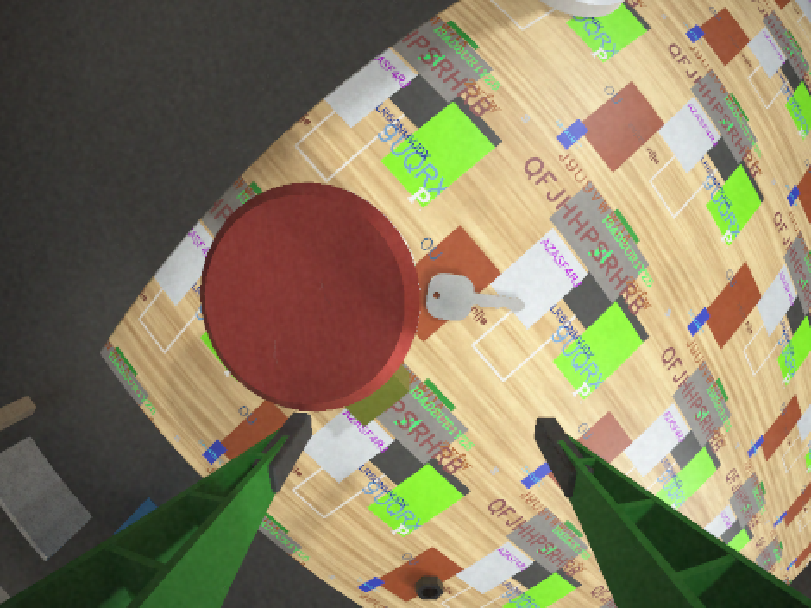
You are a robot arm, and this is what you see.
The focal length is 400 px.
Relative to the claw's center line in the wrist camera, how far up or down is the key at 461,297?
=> Viewed through the wrist-mounted camera, the key at 461,297 is displaced vertically from the gripper's boresight by 1 in up.
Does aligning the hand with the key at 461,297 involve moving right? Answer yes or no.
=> yes
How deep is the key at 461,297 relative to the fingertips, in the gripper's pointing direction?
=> Along where the gripper points, the separation between its tips and the key at 461,297 is 4 in.
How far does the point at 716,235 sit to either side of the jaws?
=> The side offset from the fingertips to the point at 716,235 works out to 8 in right.
